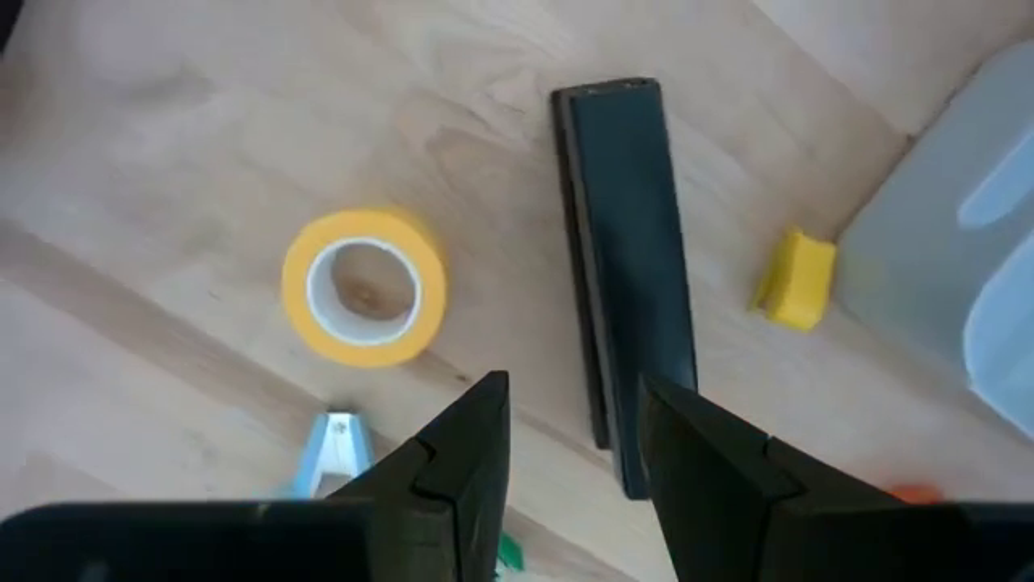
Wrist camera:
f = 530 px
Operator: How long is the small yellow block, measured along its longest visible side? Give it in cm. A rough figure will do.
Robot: Approx. 4 centimeters
